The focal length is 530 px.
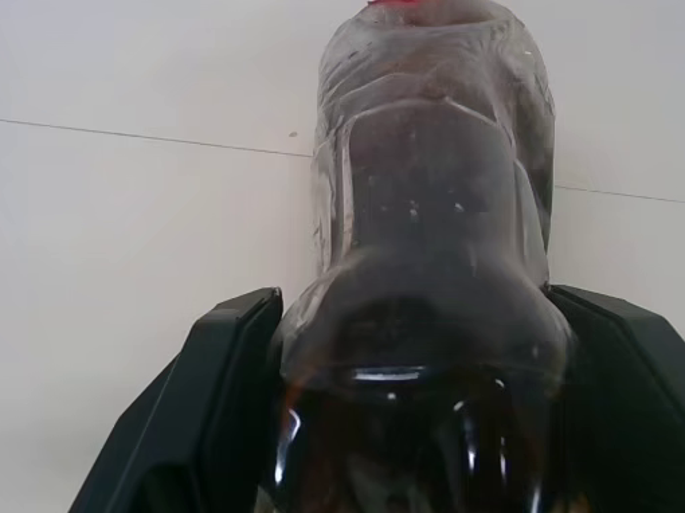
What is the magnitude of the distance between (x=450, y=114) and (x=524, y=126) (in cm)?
2.6

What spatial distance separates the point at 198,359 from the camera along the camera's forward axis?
0.235 ft

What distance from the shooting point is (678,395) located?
0.197 ft

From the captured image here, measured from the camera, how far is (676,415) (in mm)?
59

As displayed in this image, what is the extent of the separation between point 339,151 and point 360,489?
0.055 metres

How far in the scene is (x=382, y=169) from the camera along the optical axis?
85mm

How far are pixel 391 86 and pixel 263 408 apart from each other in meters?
0.059

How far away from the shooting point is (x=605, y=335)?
0.074m

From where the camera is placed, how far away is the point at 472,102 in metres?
0.090

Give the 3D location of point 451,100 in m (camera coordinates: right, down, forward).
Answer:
(0.019, -0.027, 0.089)

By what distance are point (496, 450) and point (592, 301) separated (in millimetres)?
33

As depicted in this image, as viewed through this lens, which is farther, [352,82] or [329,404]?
[352,82]

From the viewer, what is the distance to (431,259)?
0.074 metres

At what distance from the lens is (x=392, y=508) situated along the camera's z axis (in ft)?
0.211

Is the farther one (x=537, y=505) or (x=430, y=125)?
(x=430, y=125)

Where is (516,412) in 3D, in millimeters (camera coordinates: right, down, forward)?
(21, 19, 63)
